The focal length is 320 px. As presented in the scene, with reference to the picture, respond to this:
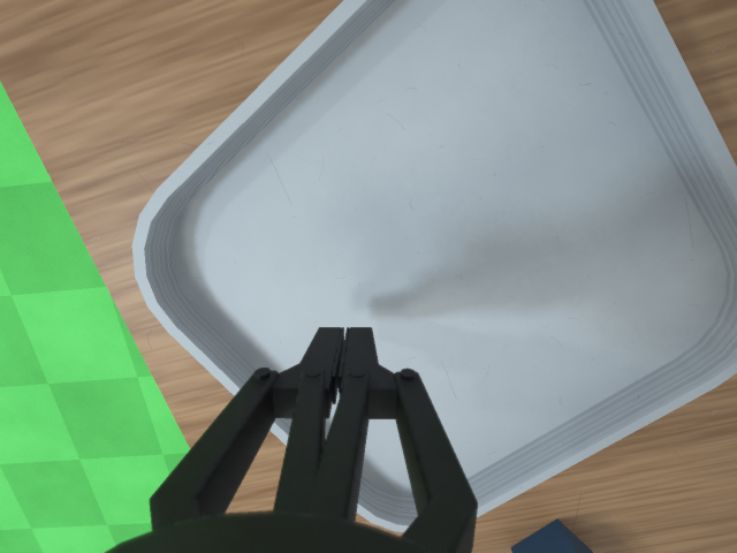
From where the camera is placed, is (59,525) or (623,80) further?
(59,525)

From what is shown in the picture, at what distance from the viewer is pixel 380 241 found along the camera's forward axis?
0.482 ft

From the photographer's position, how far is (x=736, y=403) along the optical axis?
0.549 feet

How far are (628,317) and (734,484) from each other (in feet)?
0.435

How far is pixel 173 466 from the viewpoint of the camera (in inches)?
7.62

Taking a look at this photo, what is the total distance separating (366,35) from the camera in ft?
0.412

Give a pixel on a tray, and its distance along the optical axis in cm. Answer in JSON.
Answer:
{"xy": [465, 229], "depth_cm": 14.4}

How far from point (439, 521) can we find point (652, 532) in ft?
0.793

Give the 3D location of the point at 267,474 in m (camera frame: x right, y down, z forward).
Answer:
(-0.060, 0.118, 0.189)

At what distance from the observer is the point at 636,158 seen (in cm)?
13.4

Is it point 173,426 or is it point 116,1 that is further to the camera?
point 173,426

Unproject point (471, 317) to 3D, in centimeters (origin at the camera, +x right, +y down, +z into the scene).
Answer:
(5.1, 2.0, 15.6)

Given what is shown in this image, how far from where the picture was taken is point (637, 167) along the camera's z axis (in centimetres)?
13.5

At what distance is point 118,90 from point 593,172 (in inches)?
8.18

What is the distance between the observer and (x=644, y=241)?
0.143 meters

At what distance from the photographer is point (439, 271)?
15.0cm

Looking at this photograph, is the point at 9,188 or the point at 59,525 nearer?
the point at 9,188

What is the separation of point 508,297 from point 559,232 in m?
0.037
